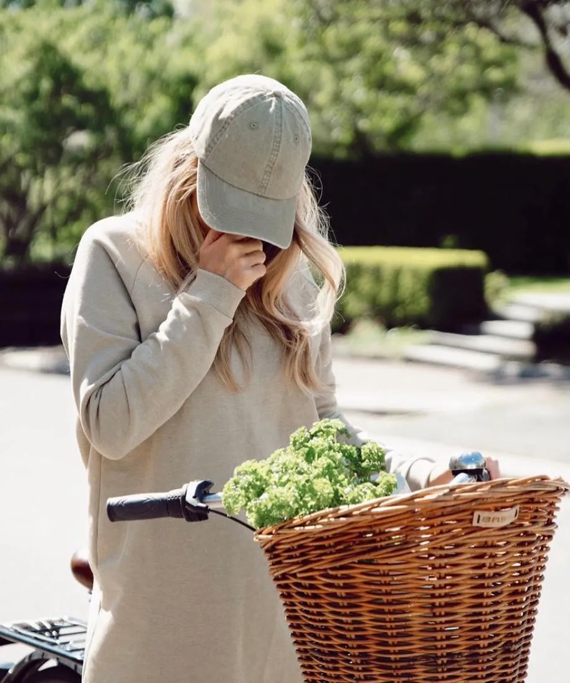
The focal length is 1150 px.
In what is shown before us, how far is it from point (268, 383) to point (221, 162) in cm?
47

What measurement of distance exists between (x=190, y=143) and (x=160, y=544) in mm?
768

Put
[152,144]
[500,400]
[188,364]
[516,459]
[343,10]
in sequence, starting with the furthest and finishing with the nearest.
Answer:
[343,10], [500,400], [516,459], [152,144], [188,364]

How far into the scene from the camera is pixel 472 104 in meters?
25.7

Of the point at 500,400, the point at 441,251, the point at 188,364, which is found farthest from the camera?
the point at 441,251

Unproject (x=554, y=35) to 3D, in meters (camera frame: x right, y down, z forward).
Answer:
(4.15, -4.72, 17.81)

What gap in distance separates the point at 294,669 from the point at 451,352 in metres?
14.4

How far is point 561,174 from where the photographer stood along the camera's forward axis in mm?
24703

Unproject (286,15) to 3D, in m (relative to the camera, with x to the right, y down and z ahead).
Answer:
(0.03, -5.07, 17.97)

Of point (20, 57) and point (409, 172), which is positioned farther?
point (409, 172)

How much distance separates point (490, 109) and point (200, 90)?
20.6 m

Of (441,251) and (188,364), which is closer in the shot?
(188,364)

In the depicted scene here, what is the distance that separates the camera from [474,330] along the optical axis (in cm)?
1750

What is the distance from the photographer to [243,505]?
5.82 feet

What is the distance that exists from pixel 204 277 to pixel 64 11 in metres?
19.7

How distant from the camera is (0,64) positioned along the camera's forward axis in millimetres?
19969

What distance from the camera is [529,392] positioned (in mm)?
13422

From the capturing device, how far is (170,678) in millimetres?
2141

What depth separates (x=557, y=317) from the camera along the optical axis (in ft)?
51.5

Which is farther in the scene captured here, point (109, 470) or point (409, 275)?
point (409, 275)

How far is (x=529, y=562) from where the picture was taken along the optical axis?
176 cm

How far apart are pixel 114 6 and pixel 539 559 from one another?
2108cm

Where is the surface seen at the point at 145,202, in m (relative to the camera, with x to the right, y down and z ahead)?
(-0.28, -0.28, 2.29)
